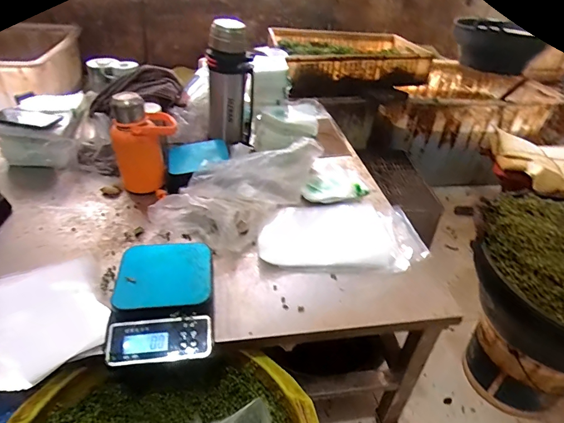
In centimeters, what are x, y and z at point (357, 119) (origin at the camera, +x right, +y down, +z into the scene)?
(31.2, -37.7, 159.8)

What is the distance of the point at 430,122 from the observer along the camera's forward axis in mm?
1635

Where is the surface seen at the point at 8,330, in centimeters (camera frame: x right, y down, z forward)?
(-42.4, 18.5, 60.0)

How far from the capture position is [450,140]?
170.8 cm

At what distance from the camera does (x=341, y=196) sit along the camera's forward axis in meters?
0.918

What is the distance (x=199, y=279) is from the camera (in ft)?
2.053

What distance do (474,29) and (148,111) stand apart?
1698 millimetres

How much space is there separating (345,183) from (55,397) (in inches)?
27.89

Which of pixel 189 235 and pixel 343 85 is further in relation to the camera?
pixel 343 85

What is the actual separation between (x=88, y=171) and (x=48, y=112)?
26.7 centimetres

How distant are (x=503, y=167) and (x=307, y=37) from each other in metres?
1.013

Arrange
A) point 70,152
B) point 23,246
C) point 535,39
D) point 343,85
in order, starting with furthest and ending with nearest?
point 535,39
point 343,85
point 70,152
point 23,246

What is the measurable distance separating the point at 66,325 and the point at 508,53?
2214 mm

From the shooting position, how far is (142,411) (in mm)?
599

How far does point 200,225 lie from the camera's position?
2.728 feet

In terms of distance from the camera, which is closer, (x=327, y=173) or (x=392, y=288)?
(x=392, y=288)

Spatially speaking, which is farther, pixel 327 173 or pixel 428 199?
pixel 428 199

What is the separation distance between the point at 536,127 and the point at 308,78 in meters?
1.097

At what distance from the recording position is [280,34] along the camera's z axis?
5.561 feet

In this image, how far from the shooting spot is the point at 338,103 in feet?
5.188

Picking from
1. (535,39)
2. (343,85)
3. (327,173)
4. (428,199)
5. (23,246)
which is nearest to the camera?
(23,246)

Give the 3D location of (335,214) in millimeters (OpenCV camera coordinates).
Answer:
(121, 7, 876)

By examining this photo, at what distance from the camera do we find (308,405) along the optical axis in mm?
574
